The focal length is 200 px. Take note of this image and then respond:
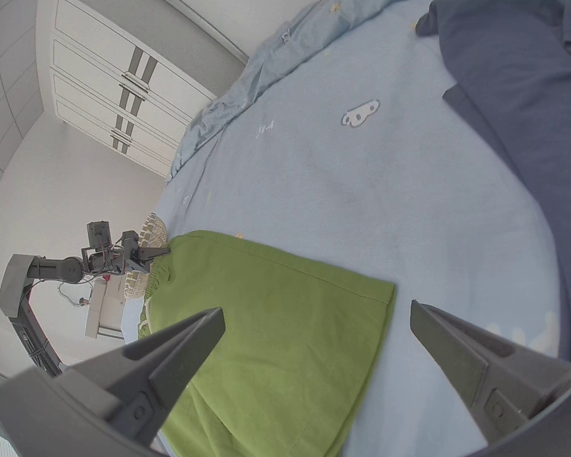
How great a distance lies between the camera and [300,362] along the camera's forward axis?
14.3 cm

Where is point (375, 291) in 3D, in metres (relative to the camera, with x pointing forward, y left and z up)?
(0.126, -0.059, -0.043)

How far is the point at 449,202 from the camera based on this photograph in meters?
0.111

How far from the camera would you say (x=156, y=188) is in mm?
2419

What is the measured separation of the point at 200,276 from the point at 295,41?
58.2cm

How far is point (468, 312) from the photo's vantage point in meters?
0.084

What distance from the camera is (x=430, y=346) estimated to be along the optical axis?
0.067 meters

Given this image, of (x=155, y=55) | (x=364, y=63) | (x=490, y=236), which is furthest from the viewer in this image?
(x=155, y=55)

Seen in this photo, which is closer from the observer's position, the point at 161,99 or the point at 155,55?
the point at 155,55

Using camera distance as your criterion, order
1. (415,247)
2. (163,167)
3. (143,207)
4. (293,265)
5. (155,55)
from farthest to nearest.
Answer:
(143,207) > (163,167) > (155,55) > (293,265) > (415,247)

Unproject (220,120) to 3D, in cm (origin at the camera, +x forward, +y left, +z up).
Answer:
(68.9, 25.1, 39.3)

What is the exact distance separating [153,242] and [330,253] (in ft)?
1.639

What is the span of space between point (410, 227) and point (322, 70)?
359 mm

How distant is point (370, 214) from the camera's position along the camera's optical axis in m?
0.155

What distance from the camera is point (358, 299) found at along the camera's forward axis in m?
0.131

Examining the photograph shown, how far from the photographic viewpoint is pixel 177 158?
102.3cm

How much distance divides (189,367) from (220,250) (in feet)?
0.778

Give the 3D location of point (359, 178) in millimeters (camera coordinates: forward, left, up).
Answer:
(176, -67, 46)

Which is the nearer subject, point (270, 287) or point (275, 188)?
point (270, 287)

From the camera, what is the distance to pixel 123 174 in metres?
2.088

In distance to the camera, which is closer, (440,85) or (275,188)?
(440,85)

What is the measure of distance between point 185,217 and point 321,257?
0.490 m
